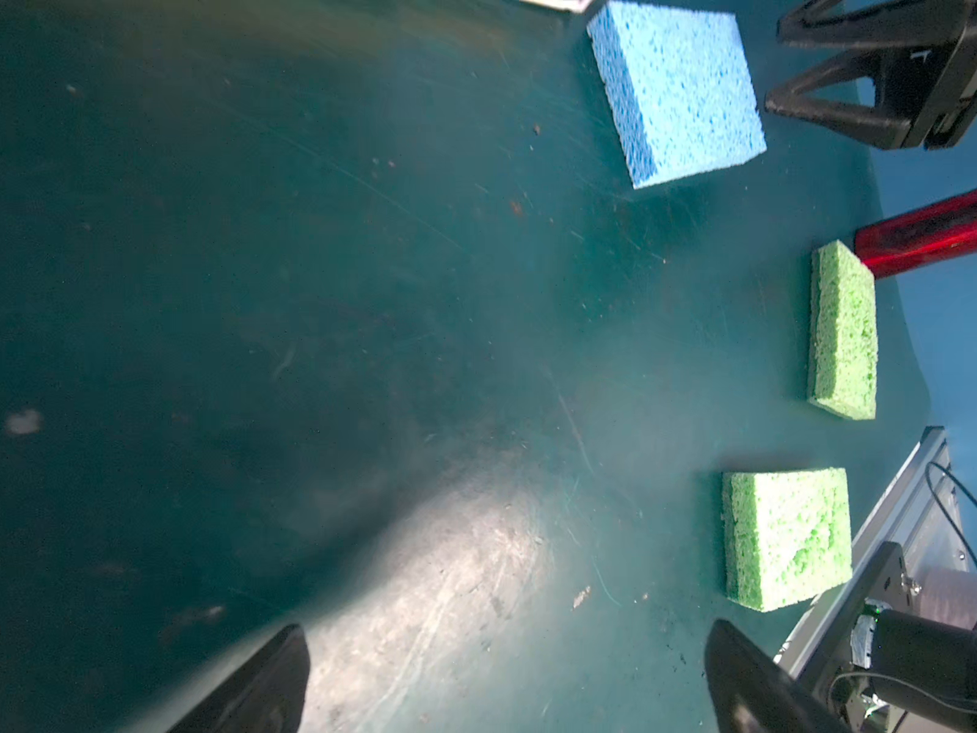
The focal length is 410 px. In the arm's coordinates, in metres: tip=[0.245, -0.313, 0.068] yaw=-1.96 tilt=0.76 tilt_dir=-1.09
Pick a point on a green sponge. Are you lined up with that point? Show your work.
Green sponge: at (789, 530)
Where the gripper would land, going straight down: (411, 577)
Offset right in the picture ≈ 0.223 m
Offset up in the picture ≈ -0.004 m
Picture right, in the arm's axes = (cos(yaw), sin(yaw)) = (cos(-1.96), sin(-1.96)) = (-0.379, -0.925)
Picture up, in the arm's axes = (-sin(yaw), cos(yaw)) = (0.925, -0.379)
Move = offset right × picture right + offset up × picture up = 0.223 × (-0.379, -0.925) + (-0.004) × (0.925, -0.379) = (-0.088, -0.205) m
Goal = tip + move = (0.245, -0.313) + (-0.088, -0.205) = (0.157, -0.518) m
Length of the move = √((-0.088)² + (-0.205)²) = 0.223 m
Lined up (within 0.02 m)? 0.223 ≥ 0.02, so no
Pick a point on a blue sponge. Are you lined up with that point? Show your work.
Blue sponge: at (670, 59)
Where the gripper would land, going straight down: (411, 577)
Offset right in the picture ≈ 0.129 m
Offset up in the picture ≈ 0.233 m
Picture right, in the arm's axes = (cos(yaw), sin(yaw)) = (cos(-1.96), sin(-1.96)) = (-0.379, -0.925)
Picture up, in the arm's axes = (-sin(yaw), cos(yaw)) = (0.925, -0.379)
Move = offset right × picture right + offset up × picture up = 0.129 × (-0.379, -0.925) + 0.233 × (0.925, -0.379) = (0.167, -0.208) m
Goal = tip + move = (0.245, -0.313) + (0.167, -0.208) = (0.412, -0.521) m
Length of the move = √(0.167² + (-0.208)²) = 0.267 m
Lined up (within 0.02 m)? 0.267 ≥ 0.02, so no
